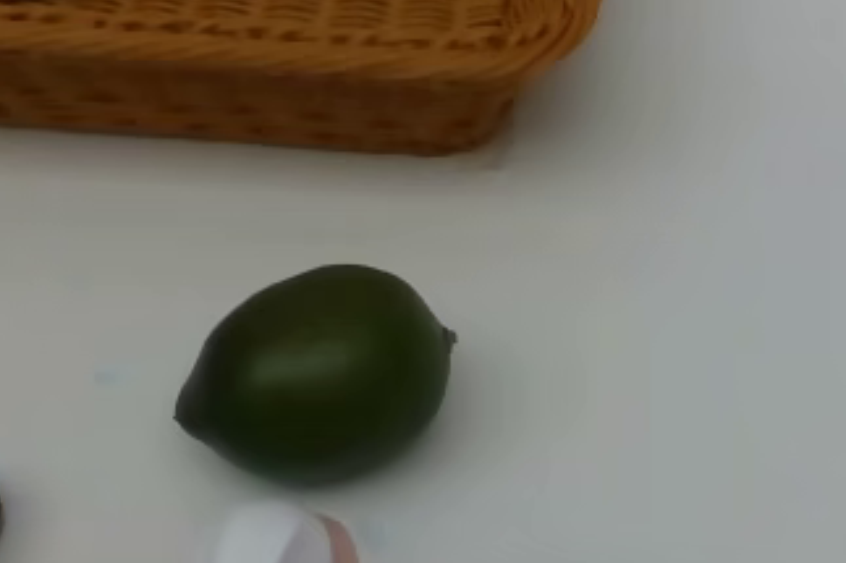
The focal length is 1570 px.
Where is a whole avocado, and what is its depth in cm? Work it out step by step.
Pixel: (315, 383)
Opposite edges: (222, 323), (428, 426)
Span in the image = sqrt((428 - 222)^2 + (426 - 323)^2) = 230 px
Physical span: about 6.4 cm
Distance from the camera = focal length * physical span / span in the image = 1570 * 6.4 / 230 = 43.7 cm
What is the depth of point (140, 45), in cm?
47.4
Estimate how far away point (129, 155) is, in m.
0.535
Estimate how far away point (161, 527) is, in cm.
44.1
